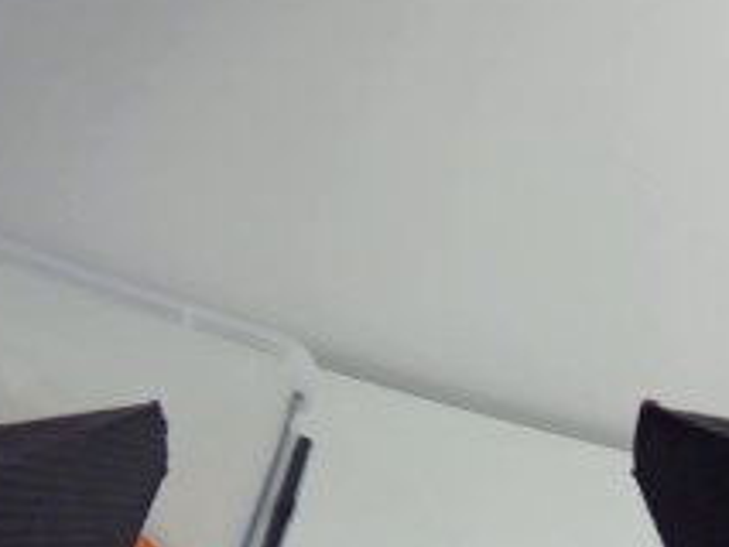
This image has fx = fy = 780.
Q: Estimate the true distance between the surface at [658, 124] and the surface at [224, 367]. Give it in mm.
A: The distance is about 378 mm.
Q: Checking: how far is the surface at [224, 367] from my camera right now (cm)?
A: 39.2 cm from the camera.
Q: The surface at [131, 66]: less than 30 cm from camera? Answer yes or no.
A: No.
